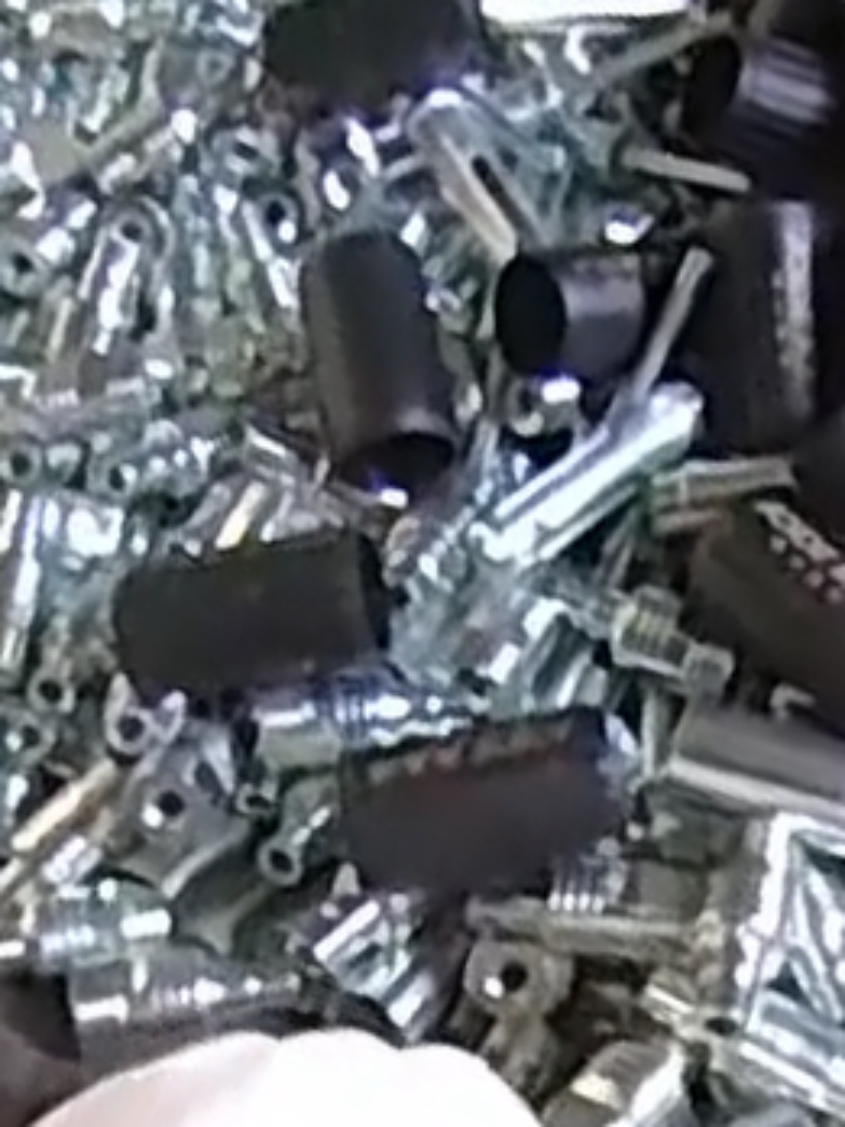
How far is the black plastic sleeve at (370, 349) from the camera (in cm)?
58.1
